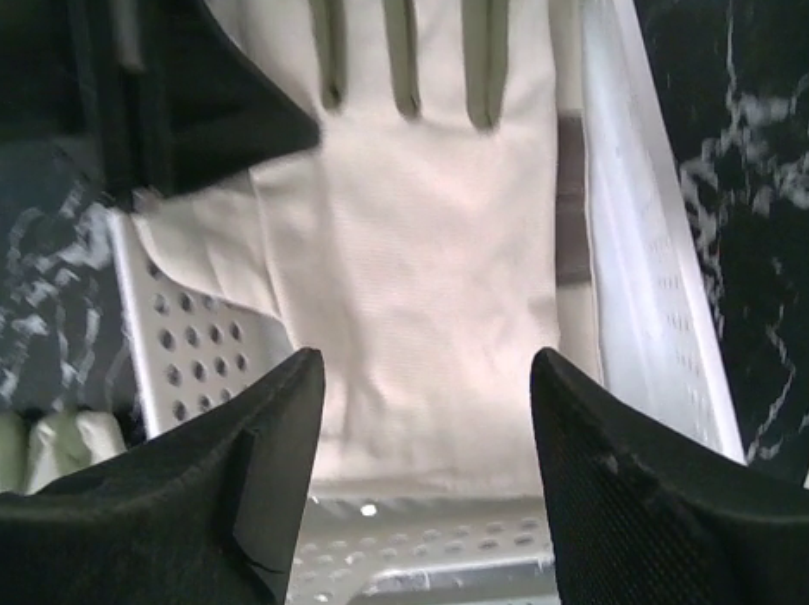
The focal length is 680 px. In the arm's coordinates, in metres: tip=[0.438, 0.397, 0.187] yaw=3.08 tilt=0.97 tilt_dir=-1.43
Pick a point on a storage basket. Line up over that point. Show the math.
Storage basket: pixel (401, 567)
Going straight down, the gripper lands at: (533, 344)
Gap right in the image ≈ -0.046 m
Gap up in the image ≈ -0.088 m
Image right, in the arm's axes = (cos(yaw), sin(yaw)) = (cos(3.08), sin(3.08)) = (-0.998, 0.062)
Image up, in the arm's axes = (-sin(yaw), cos(yaw)) = (-0.062, -0.998)
Move = gap right * image right + gap up * image up = -0.046 * (-0.998, 0.062) + (-0.088) * (-0.062, -0.998) = (0.051, 0.085) m
Target = tip + move = (0.438, 0.397) + (0.051, 0.085) = (0.489, 0.482) m
Distance to move = sqrt(0.051^2 + 0.085^2) = 0.099 m
Lined up before the move (within 0.02 m)? 0.099 >= 0.02, so no
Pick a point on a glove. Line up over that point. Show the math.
Glove: pixel (2, 455)
Going straight down, the gripper lands at: (533, 344)
Gap right in the image ≈ -0.282 m
Gap up in the image ≈ -0.063 m
Image right, in the arm's axes = (cos(yaw), sin(yaw)) = (cos(3.08), sin(3.08)) = (-0.998, 0.062)
Image up, in the arm's axes = (-sin(yaw), cos(yaw)) = (-0.062, -0.998)
Move = gap right * image right + gap up * image up = -0.282 * (-0.998, 0.062) + (-0.063) * (-0.062, -0.998) = (0.285, 0.045) m
Target = tip + move = (0.438, 0.397) + (0.285, 0.045) = (0.723, 0.442) m
Distance to move = sqrt(0.285^2 + 0.045^2) = 0.289 m
Lined up before the move (within 0.02 m)? 0.289 >= 0.02, so no
